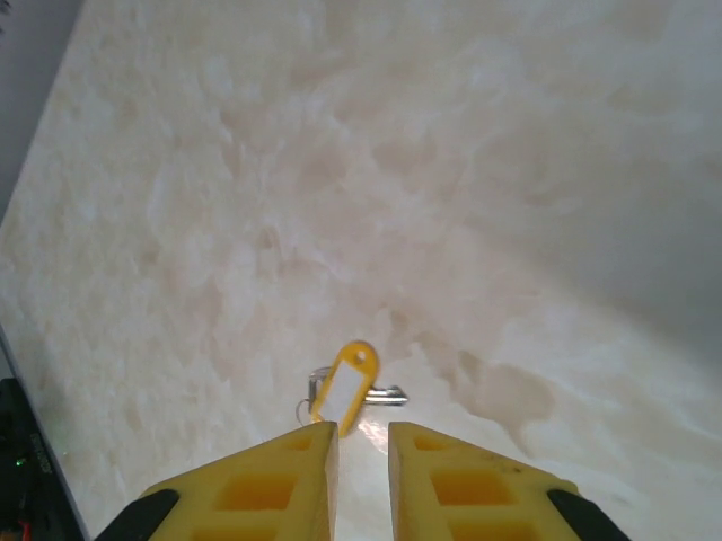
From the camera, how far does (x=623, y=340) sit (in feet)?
0.494

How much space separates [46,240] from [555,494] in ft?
1.579

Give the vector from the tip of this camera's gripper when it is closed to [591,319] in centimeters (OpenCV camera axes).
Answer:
(8.1, -2.0, 6.3)

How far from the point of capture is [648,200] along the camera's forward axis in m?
0.151

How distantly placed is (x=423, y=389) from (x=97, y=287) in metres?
0.289

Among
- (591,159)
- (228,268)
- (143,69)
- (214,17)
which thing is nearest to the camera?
(591,159)

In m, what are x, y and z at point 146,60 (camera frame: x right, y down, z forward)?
(-0.170, -0.170, 0.347)

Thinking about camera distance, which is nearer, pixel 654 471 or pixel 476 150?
pixel 654 471

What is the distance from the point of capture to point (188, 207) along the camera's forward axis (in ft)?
0.965

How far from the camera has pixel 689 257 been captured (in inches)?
5.62

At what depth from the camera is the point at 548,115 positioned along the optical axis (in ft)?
0.565

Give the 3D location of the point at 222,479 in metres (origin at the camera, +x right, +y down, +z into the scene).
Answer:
(-0.021, 0.032, 0.068)

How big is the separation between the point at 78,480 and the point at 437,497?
371 millimetres

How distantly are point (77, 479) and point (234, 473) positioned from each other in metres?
0.353

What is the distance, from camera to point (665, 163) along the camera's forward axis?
14.9 centimetres

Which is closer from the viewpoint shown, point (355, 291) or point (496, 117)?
point (496, 117)

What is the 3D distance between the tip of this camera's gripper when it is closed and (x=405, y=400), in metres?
0.103

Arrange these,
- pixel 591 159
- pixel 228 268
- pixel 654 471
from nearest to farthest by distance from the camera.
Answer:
pixel 654 471
pixel 591 159
pixel 228 268

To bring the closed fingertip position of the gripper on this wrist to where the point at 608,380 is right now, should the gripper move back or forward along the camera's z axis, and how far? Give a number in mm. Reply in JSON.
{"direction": "forward", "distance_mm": 58}

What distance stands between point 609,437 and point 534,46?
15.1 centimetres

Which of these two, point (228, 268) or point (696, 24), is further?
point (228, 268)

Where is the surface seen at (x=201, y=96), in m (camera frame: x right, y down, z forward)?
(-0.109, -0.122, 0.301)

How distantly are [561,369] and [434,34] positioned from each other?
0.157 m

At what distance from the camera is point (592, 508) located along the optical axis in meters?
0.060

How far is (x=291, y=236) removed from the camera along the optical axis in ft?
0.788

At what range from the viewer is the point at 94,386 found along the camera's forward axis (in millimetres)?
336

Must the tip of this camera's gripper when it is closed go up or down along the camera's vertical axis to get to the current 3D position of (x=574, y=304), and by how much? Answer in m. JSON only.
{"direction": "up", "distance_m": 0.025}
